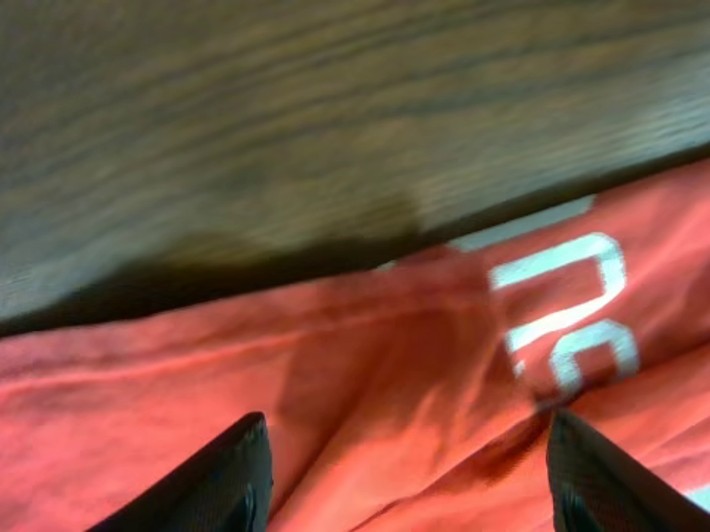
depth to the cloth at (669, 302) (millimetres): 164
L/R of the cloth w.r.t. gripper: right
